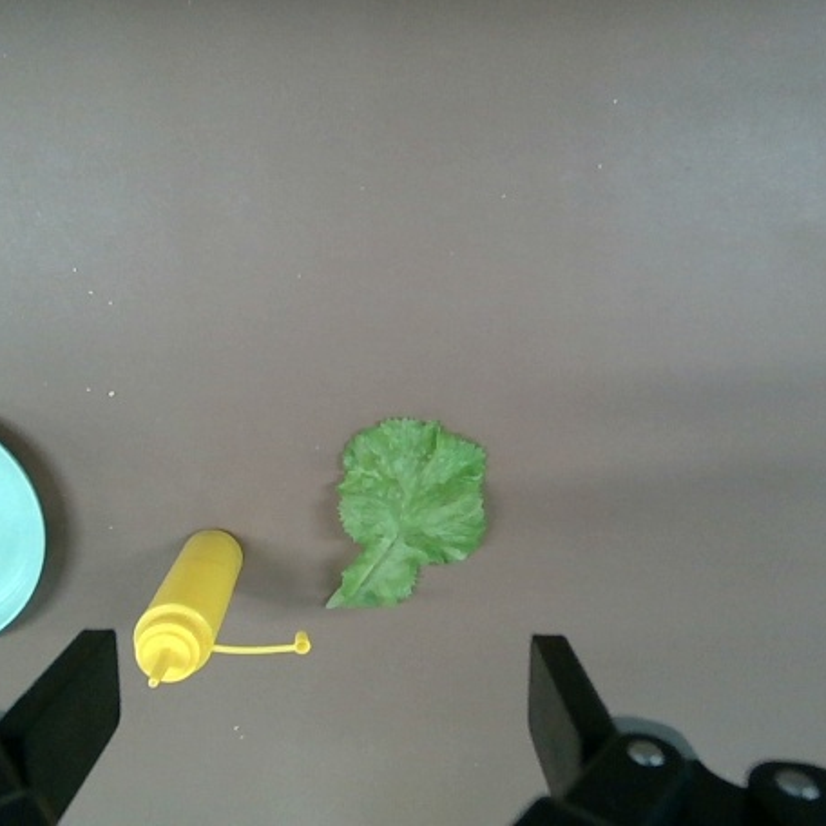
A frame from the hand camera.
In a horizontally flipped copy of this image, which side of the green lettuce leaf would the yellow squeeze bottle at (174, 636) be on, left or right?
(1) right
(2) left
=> 1
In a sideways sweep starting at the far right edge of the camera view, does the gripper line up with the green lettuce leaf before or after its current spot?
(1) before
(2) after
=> 1
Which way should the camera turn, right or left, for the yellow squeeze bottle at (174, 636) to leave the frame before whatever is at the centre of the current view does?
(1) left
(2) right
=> 2
